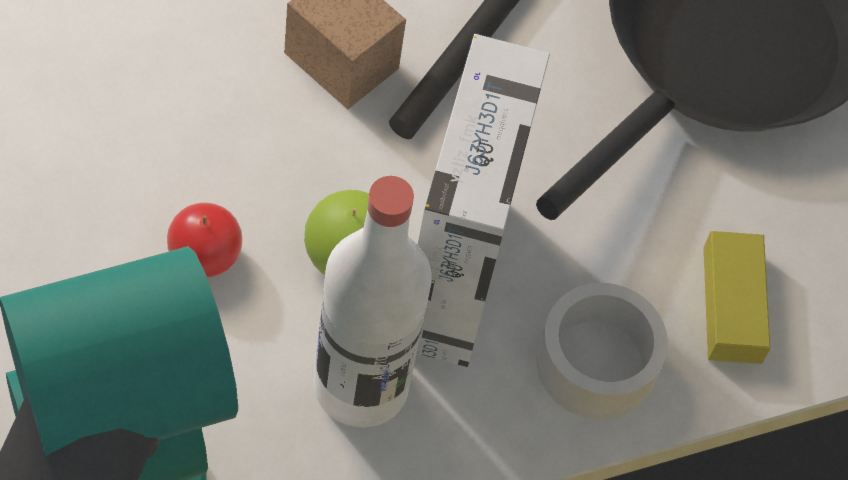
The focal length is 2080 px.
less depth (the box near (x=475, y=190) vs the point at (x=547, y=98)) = box near (x=475, y=190)
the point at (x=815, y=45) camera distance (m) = 1.84
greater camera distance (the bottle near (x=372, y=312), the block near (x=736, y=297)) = block
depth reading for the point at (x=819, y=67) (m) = 1.83
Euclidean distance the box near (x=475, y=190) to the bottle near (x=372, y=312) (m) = 0.11
